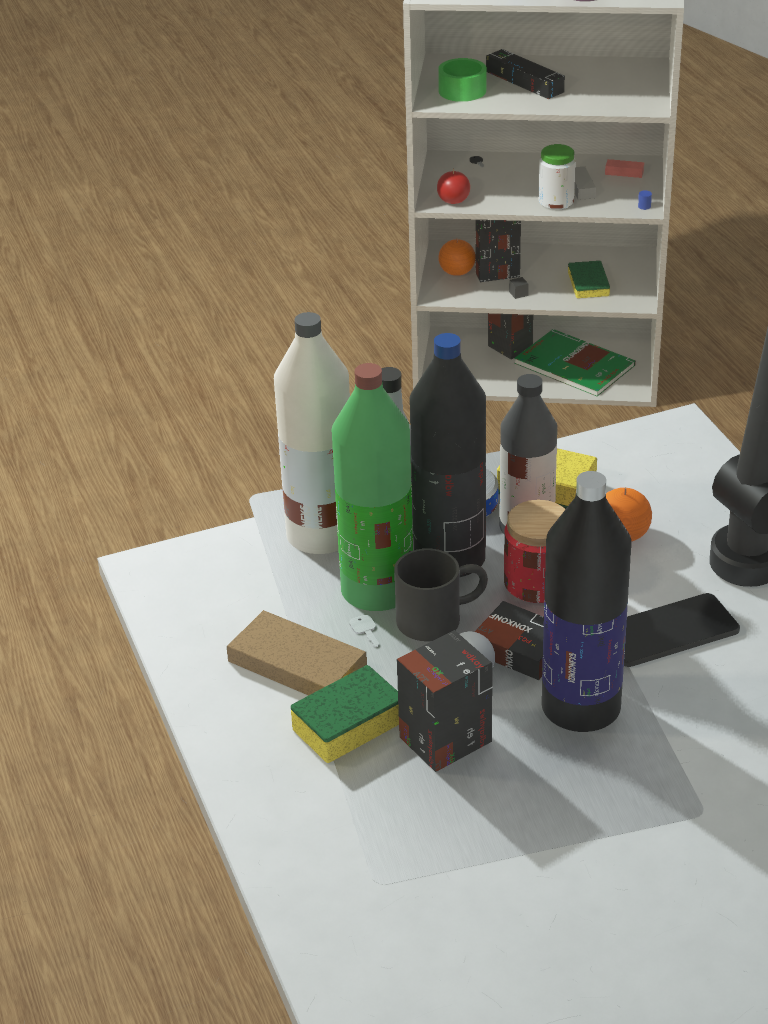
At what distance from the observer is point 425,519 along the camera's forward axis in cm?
222.8

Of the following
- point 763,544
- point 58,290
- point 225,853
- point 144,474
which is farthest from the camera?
point 58,290

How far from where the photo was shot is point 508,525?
2191 mm

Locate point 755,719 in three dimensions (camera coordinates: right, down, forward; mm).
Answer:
(407, 227, 2064)

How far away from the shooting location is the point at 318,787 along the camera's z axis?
2003 mm

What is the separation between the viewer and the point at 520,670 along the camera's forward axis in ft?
6.991

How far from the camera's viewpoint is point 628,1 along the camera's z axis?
3462mm

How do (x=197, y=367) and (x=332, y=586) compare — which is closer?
(x=332, y=586)

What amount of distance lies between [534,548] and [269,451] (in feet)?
5.796

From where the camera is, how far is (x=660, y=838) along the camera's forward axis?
1.932 meters

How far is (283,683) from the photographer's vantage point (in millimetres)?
2128

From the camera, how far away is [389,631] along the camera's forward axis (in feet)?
7.208

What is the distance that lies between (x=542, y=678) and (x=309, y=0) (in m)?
4.075

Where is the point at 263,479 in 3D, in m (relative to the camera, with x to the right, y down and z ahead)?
(-0.244, -0.066, 3.810)

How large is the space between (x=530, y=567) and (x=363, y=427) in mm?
272

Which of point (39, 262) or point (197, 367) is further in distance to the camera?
point (39, 262)

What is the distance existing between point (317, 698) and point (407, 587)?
0.176m
